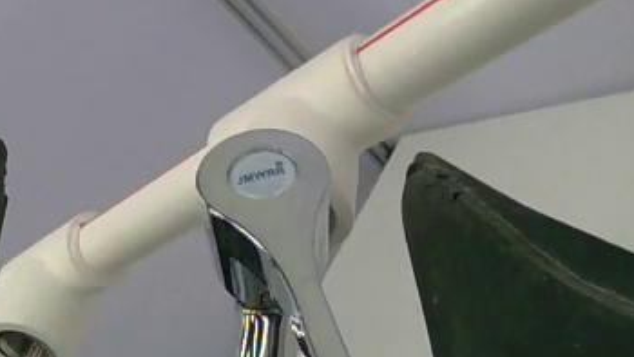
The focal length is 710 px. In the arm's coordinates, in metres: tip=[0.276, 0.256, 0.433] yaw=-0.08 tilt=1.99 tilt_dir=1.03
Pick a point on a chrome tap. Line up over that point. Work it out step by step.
Chrome tap: pixel (265, 345)
Where the gripper would land: (252, 218)
Error right in the image: about -0.023 m
Error up in the image: about 0.008 m (as if seen from straight overhead; perspective puts the point's pixel below the landing spot)
Image right, in the arm's axes = (cos(yaw), sin(yaw)) = (cos(-0.08), sin(-0.08)) = (0.997, -0.080)
Image up, in the arm's axes = (-sin(yaw), cos(yaw)) = (0.080, 0.997)
Move = error right * image right + error up * image up = -0.023 * (0.997, -0.080) + 0.008 * (0.080, 0.997) = (-0.022, 0.010) m
Goal = tip + move = (0.276, 0.256) + (-0.022, 0.010) = (0.254, 0.266) m
Length of the move = sqrt((-0.022)^2 + 0.010^2) = 0.024 m
Lined up before moving (within 0.02 m)? 0.024 >= 0.02, so no
